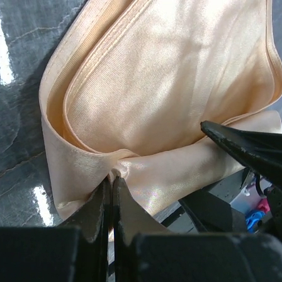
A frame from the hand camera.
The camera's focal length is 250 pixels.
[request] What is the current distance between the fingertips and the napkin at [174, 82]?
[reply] Approximately 77 mm.
